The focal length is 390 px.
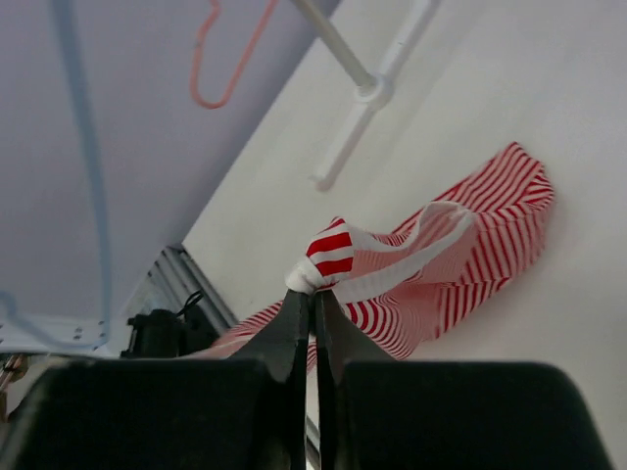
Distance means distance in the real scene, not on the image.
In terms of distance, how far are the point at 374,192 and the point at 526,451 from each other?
1.814 ft

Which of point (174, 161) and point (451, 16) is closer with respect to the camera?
point (451, 16)

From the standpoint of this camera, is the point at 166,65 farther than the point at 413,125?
Yes

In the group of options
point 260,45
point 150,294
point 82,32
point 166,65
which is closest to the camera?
point 82,32

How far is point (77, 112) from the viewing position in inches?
25.57

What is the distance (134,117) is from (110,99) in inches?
1.94

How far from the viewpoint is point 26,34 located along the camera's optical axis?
0.567m

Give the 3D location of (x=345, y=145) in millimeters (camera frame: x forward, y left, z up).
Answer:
(618, -45, 151)

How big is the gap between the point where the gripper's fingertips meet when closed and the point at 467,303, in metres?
0.288

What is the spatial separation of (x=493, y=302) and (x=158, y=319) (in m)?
0.459

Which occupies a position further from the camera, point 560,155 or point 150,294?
point 150,294

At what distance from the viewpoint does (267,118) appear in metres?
0.806

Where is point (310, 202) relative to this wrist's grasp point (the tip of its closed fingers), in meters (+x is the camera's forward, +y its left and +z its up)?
(0.496, 0.011, 0.082)

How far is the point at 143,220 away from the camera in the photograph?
811 millimetres

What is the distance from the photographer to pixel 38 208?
684 mm

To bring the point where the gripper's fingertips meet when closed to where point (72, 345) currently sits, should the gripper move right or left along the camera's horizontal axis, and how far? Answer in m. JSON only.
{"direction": "left", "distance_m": 0.330}

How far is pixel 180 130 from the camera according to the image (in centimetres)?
76.7

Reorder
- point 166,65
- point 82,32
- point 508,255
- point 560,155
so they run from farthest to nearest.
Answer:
point 166,65
point 82,32
point 560,155
point 508,255

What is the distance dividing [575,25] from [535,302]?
35.2 centimetres

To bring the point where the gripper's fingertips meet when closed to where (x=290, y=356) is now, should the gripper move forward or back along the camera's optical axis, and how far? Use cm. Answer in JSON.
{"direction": "back", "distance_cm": 7.0}

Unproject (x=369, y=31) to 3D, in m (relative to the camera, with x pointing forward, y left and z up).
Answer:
(0.702, -0.096, 0.382)

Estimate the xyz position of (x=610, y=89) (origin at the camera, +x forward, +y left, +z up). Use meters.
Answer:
(0.422, -0.326, 0.166)

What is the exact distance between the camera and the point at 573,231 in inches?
15.61

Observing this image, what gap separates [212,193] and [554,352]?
2.367ft

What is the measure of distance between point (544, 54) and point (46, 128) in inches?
29.90

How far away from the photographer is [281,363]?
74 millimetres

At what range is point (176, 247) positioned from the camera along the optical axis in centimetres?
88.1
